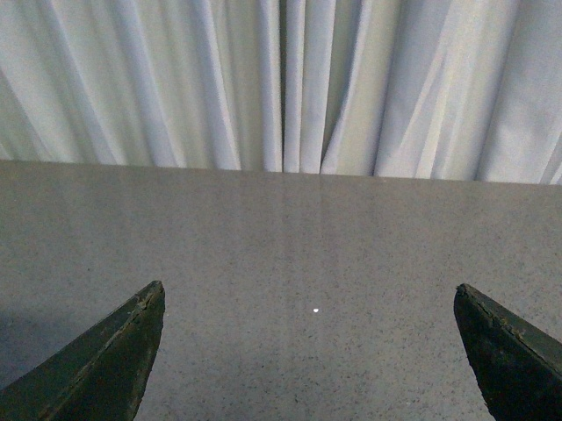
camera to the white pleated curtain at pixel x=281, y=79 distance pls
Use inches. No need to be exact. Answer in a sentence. The white pleated curtain at pixel x=281, y=79 sits 24 inches from the camera.
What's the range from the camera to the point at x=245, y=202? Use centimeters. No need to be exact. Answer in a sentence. The camera is separated from the point at x=245, y=202 by 60 centimeters.
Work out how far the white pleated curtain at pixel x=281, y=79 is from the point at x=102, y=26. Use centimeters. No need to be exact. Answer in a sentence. The actual distance between the white pleated curtain at pixel x=281, y=79 and the point at x=102, y=26 is close to 33 centimeters.
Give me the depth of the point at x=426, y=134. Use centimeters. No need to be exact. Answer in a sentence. From where the picture was taken, the point at x=426, y=134 is about 58 centimeters away.
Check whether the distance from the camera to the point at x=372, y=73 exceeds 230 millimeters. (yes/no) Yes.
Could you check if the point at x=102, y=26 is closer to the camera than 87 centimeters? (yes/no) Yes.
